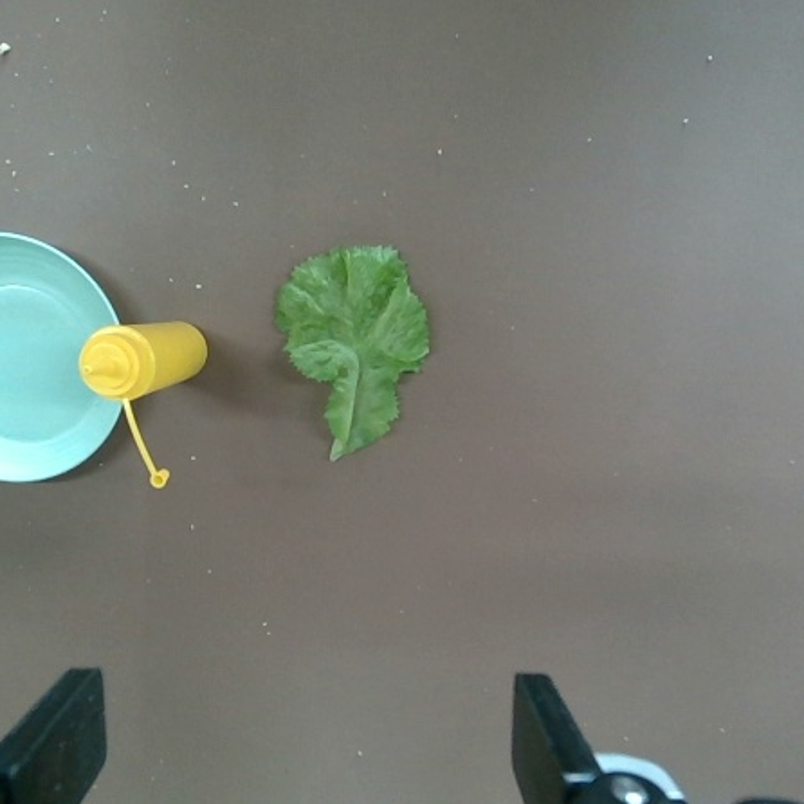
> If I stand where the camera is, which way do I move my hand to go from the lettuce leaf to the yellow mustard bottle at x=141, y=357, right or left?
left
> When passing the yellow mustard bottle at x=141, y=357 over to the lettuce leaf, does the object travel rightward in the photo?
yes
